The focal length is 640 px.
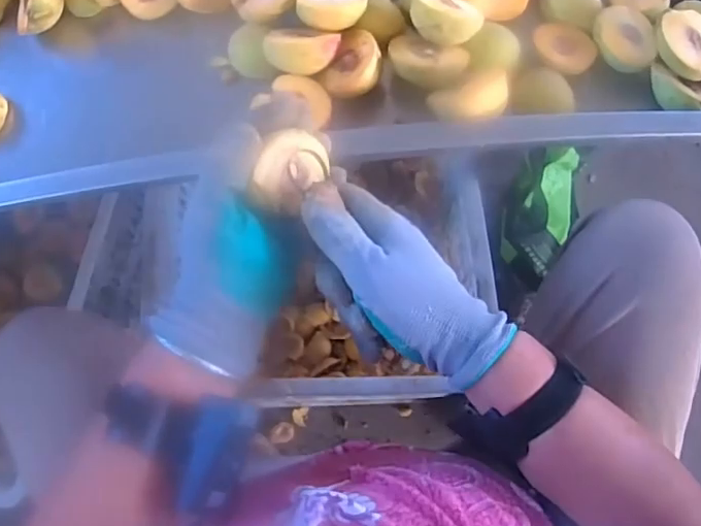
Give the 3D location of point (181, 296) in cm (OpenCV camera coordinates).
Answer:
(-10.1, 2.0, 37.2)

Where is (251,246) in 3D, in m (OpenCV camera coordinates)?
(-0.058, -0.010, 0.370)

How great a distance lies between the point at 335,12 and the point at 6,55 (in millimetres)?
362

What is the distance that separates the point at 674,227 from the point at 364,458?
0.279 m

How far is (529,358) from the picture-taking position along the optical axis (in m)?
0.355

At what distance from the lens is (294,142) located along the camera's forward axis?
38.9 centimetres

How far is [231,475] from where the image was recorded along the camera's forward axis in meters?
0.339

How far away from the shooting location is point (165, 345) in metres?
0.366

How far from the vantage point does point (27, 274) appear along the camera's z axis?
86.0 cm

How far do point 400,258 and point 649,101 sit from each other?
314 millimetres

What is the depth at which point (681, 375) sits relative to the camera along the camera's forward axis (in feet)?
1.330

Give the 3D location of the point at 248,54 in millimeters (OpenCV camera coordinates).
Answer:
(-83, -180, 523)

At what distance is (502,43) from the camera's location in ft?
1.630

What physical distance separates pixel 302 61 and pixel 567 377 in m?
0.304

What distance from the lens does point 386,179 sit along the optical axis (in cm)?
76.8

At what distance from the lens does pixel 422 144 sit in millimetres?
448
